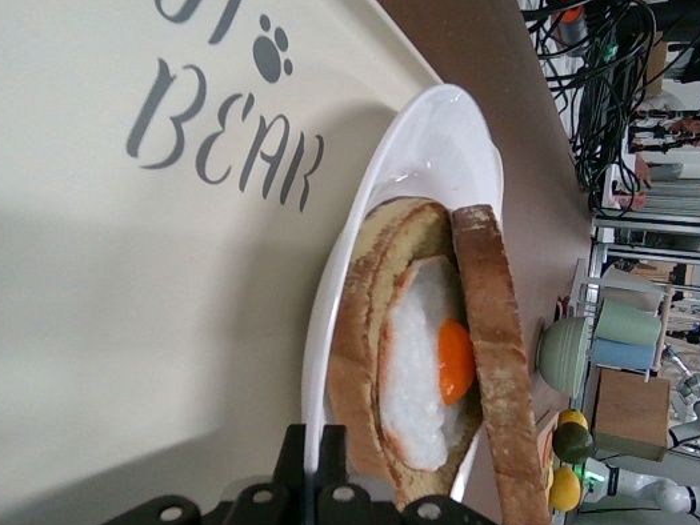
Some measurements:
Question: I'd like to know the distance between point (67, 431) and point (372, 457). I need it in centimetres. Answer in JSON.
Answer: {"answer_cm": 9.7}

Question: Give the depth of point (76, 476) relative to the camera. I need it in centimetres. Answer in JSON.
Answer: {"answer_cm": 12.0}

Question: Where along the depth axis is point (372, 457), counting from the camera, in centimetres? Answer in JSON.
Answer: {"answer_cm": 17.5}

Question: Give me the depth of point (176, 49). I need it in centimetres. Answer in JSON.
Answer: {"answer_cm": 13.1}

